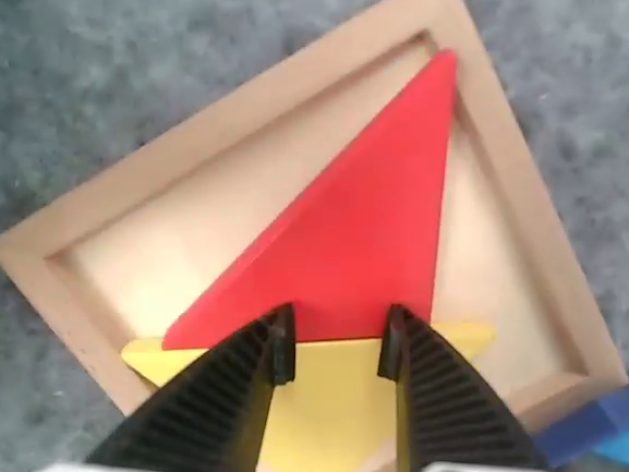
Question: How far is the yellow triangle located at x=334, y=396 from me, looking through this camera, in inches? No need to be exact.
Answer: Measured from the camera, the yellow triangle located at x=334, y=396 is 5 in away.

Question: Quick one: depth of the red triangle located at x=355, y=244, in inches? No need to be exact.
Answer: In this image, the depth of the red triangle located at x=355, y=244 is roughly 5 in.

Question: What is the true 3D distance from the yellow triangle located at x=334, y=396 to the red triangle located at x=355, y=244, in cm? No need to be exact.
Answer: Measured in 3D, the distance from the yellow triangle located at x=334, y=396 to the red triangle located at x=355, y=244 is 4 cm.

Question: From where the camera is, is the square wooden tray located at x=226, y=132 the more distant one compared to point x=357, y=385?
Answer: no

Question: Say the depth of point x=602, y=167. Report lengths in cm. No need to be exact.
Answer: Point x=602, y=167 appears at a camera distance of 13 cm.

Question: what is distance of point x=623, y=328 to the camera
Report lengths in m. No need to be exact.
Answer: The distance from the camera to point x=623, y=328 is 0.14 m.

